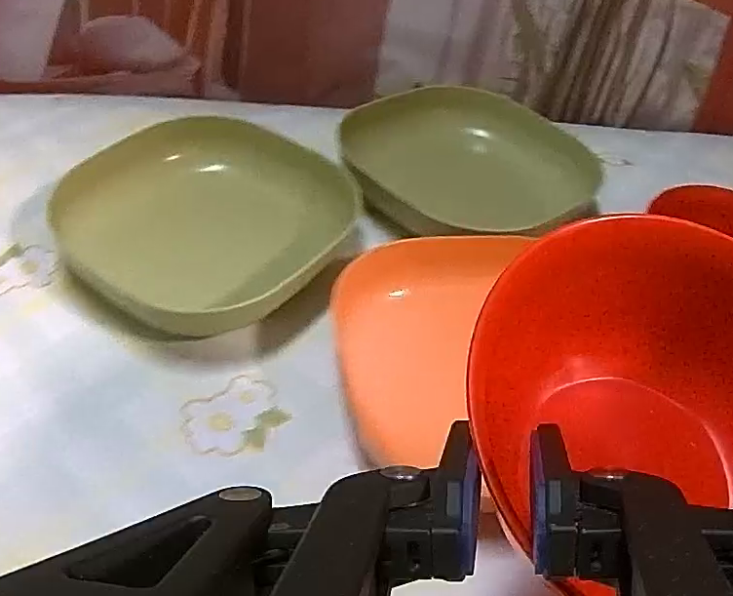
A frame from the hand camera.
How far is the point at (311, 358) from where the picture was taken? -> 33.2 cm from the camera.
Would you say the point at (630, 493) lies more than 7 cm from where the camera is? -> yep
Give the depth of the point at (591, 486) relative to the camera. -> Estimated at 10.7 cm.
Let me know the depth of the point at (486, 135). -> Approximately 47.0 cm.
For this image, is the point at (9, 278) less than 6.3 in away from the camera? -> nope
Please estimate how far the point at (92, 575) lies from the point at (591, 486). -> I'd say 7.3 cm.
